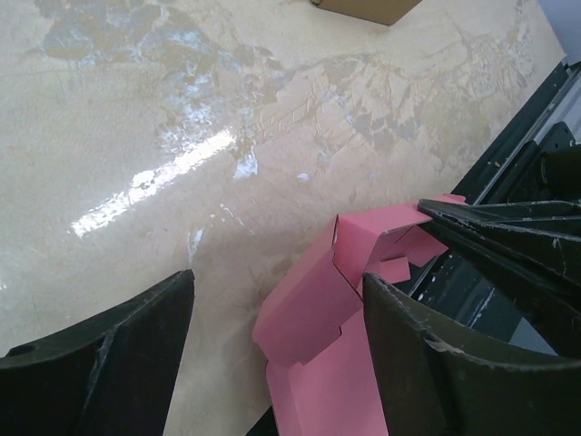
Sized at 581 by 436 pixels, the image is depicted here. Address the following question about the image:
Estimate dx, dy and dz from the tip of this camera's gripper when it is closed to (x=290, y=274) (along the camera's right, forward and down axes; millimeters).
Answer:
(5, 41, 4)

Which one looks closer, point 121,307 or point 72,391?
point 72,391

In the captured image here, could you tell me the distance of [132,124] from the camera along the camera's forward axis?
0.752ft

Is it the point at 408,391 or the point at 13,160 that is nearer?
the point at 408,391

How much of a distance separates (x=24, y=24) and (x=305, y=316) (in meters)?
0.24

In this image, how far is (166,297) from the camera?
0.12m

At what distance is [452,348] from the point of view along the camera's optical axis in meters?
0.07

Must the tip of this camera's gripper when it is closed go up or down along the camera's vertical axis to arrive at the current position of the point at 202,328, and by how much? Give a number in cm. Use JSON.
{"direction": "down", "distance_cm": 4.5}

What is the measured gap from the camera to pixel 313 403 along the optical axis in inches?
9.44

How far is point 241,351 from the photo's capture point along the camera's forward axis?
0.783 ft

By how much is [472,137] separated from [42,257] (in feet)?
1.35

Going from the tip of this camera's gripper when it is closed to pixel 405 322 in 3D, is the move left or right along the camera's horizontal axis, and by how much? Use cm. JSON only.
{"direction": "right", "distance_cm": 3.7}

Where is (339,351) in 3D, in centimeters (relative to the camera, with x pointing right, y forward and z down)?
(3.1, 25.8, 9.6)

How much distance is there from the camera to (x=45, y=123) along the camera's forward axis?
20.6 centimetres

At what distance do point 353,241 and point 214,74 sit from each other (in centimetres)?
17.8

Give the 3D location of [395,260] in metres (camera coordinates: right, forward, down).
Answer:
(0.066, 0.235, 0.026)

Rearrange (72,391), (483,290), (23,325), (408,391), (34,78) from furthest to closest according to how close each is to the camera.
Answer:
1. (483,290)
2. (34,78)
3. (23,325)
4. (408,391)
5. (72,391)

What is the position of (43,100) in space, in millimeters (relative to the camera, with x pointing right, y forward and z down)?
(-150, 207, -71)

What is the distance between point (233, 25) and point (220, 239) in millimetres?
168

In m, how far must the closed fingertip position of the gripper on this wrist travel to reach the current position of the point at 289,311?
0.04

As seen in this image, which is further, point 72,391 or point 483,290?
point 483,290

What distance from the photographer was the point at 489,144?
409mm

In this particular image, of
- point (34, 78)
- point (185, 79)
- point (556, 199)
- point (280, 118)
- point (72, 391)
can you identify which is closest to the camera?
point (72, 391)

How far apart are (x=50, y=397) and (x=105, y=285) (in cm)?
16.3

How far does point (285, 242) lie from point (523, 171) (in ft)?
1.07

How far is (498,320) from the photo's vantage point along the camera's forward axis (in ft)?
1.16

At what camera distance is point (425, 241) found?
23.1 cm
